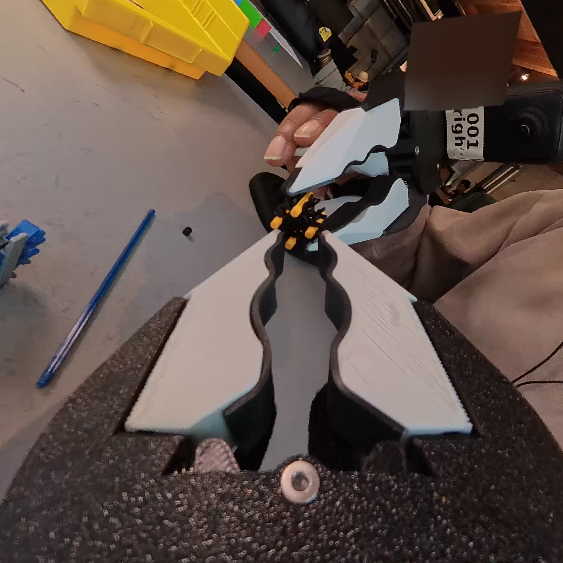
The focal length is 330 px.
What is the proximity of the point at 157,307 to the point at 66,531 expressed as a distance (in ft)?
0.505

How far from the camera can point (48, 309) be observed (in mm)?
161

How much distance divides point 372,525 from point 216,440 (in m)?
0.030

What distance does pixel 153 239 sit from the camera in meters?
0.231

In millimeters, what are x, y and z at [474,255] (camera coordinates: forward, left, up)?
(368, -224, 30)

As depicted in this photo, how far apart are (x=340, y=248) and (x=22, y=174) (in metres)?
0.183

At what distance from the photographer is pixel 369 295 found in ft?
0.316

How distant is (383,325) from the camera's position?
0.086m

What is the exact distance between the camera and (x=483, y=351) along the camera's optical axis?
0.871ft

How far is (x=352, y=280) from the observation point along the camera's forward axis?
103 mm

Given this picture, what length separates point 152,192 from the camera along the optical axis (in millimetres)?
260

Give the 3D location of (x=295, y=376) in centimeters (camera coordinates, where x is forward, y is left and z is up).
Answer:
(24.8, -1.3, -6.9)

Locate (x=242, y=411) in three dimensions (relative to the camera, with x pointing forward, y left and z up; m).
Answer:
(0.069, 0.007, -0.026)

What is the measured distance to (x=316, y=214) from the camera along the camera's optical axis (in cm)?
15.1

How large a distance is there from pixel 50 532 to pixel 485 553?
6.2 cm

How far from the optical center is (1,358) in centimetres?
13.9

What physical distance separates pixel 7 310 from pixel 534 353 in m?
0.319
